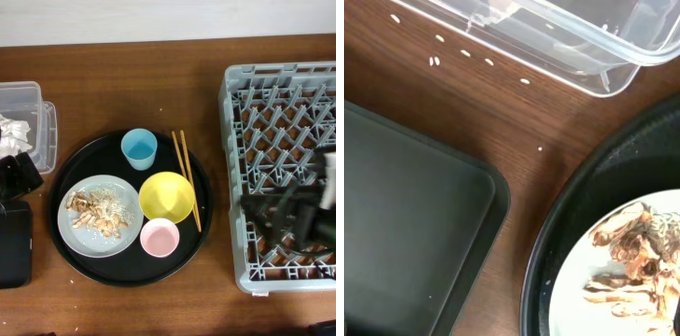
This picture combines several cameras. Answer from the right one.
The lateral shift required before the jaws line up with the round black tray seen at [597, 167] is 61 millimeters to the right.
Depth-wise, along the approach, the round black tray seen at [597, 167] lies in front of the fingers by 158 millimeters.
